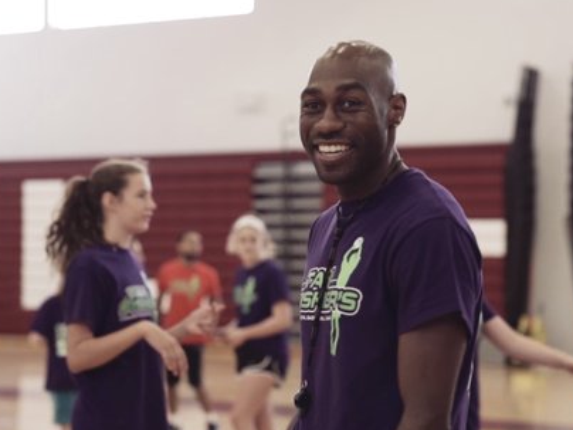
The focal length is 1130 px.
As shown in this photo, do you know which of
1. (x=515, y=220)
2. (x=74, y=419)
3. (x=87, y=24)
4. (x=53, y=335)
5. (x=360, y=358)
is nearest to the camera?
(x=360, y=358)

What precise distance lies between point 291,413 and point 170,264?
1712 millimetres

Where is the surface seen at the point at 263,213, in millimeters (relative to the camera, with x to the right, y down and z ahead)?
(-314, -19, 15075)

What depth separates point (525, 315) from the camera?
1342 centimetres

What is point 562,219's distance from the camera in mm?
13549

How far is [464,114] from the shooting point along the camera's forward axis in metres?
13.9

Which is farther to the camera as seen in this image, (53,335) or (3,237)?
(3,237)

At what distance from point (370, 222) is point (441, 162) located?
11.7 meters

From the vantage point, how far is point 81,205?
4253 mm

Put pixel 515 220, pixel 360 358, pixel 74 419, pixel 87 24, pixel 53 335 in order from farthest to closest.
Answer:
pixel 87 24 → pixel 515 220 → pixel 53 335 → pixel 74 419 → pixel 360 358

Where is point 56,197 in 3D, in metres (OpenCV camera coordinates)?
(-3.33, -0.25, 16.23)

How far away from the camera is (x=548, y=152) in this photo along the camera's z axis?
13.6 m

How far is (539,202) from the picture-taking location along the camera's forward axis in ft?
45.0

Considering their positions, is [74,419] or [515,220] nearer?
[74,419]

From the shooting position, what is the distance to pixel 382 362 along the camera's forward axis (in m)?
2.15

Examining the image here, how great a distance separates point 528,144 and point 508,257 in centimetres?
138

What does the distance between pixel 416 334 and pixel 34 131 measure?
15.1 metres

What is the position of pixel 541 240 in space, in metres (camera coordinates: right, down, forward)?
(3.08, 0.31, 13.66)

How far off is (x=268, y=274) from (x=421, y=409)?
18.5 ft

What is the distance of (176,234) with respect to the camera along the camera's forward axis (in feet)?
51.2

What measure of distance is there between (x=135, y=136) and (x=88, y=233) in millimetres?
11895

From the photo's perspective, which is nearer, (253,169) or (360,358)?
(360,358)

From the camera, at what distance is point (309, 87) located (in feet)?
7.39
